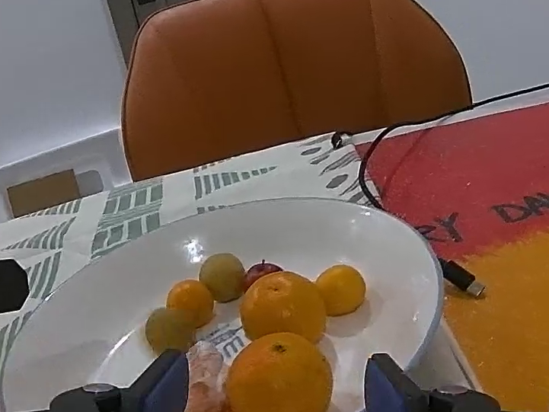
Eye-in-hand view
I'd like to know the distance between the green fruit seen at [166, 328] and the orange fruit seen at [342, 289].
0.087 metres
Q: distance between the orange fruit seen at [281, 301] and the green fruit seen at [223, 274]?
0.065 metres
